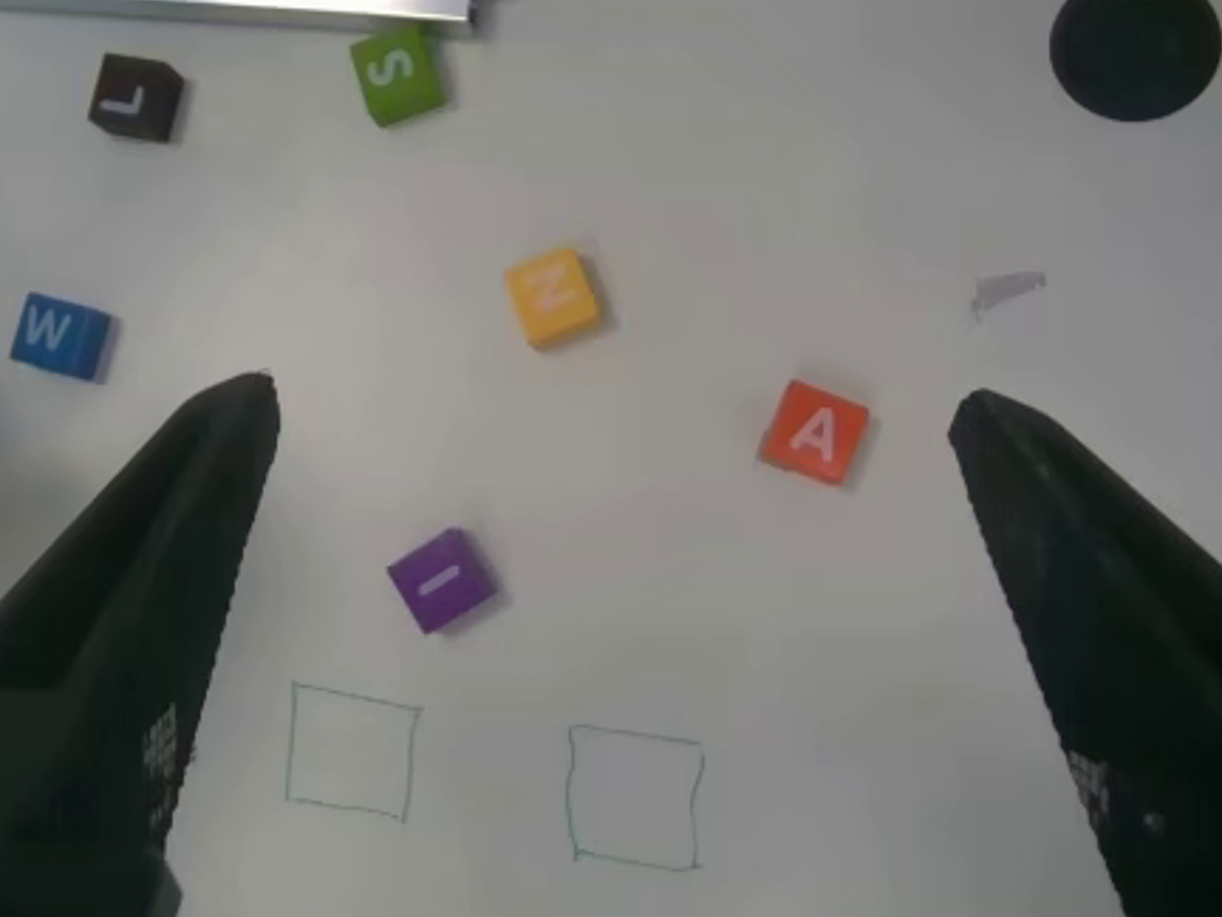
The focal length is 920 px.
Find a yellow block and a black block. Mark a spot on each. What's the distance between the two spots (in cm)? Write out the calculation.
Yellow block: pixel (553, 290), depth: about 34.6 cm
Black block: pixel (137, 97), depth: about 37.5 cm
Gap across the image: about 19.0 cm
Depth gap = 37.5 - 34.6 = 2.9 cm
Straight-line distance = sqrt(gap across the image^2 + depth gap^2) = sqrt(19.0^2 + 2.9^2) = 19.2 cm
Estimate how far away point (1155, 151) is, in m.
0.336
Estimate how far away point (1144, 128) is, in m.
0.338
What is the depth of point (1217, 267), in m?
0.330
